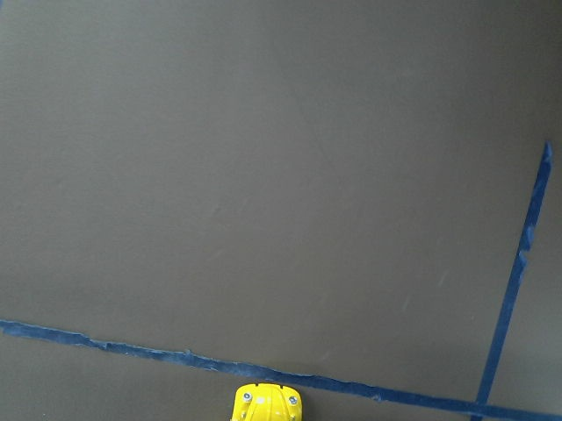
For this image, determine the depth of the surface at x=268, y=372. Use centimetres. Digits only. 29.2
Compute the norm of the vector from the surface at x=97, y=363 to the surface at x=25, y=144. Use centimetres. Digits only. 15.3
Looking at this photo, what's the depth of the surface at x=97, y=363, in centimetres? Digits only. 27.8
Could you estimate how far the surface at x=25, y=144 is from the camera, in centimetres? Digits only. 26.1
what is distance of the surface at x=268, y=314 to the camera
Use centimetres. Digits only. 28.9
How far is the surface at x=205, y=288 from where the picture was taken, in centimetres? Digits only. 28.2
